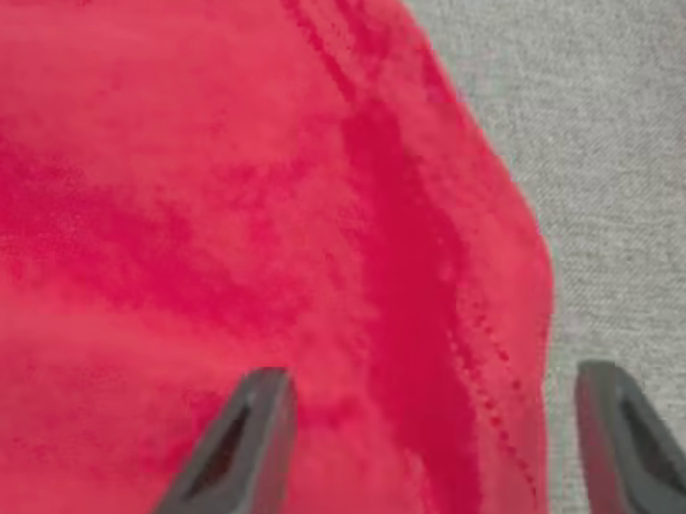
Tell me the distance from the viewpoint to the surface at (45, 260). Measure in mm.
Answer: 128
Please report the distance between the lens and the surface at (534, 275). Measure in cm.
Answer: 13.7
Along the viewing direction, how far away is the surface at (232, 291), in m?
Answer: 0.131
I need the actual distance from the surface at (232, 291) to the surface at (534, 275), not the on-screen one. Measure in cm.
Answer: 5.0
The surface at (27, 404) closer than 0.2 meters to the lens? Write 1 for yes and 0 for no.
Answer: 1
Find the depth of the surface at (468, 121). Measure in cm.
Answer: 15.6
